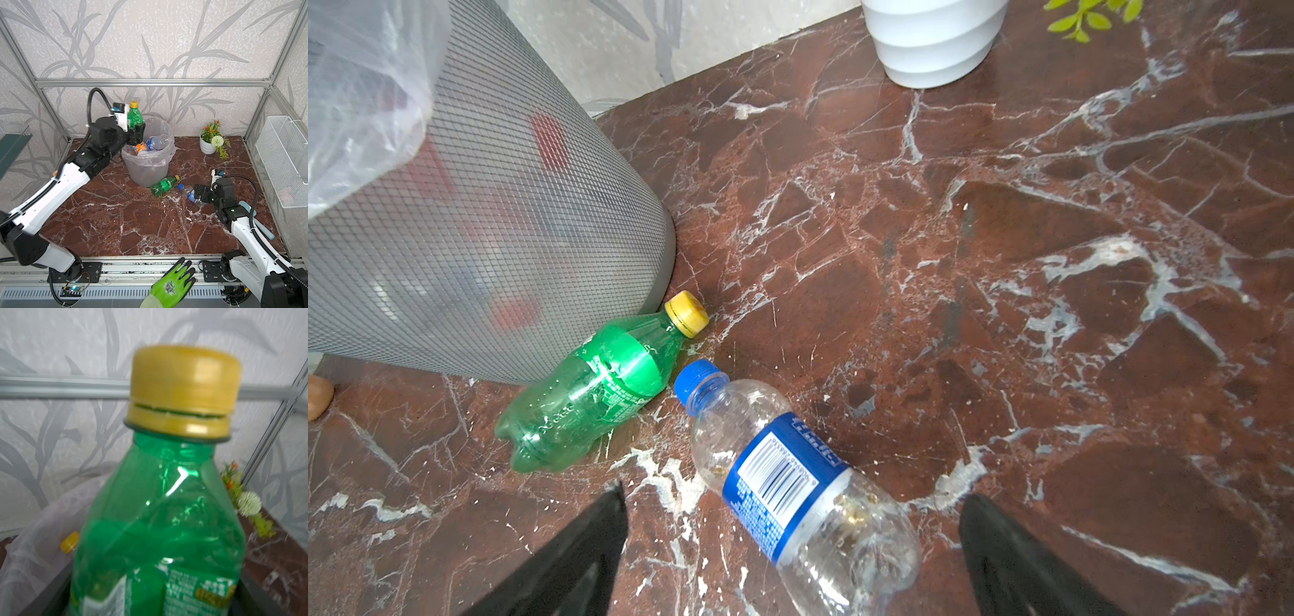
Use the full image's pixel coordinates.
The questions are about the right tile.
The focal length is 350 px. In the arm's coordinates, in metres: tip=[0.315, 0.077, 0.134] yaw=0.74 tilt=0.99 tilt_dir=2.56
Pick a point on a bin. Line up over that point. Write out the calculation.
Bin: pixel (494, 214)
Spot straight below the gripper: (840, 505)
Error right in the picture ≈ -0.172 m
Error up in the picture ≈ 0.141 m
Picture right, in the arm's axes = (cos(yaw), sin(yaw)) = (cos(0.74), sin(0.74)) = (0.738, 0.674)
Picture up, in the arm's axes = (-sin(yaw), cos(yaw)) = (-0.674, 0.738)
Move = error right * picture right + error up * picture up = -0.172 * (0.738, 0.674) + 0.141 * (-0.674, 0.738) = (-0.222, -0.012) m
Goal = tip + move = (0.315, 0.077) + (-0.222, -0.012) = (0.093, 0.065) m
Length of the move = sqrt((-0.222)^2 + (-0.012)^2) = 0.222 m
Lined up to begin with (within 0.02 m)? 0.222 >= 0.02, so no
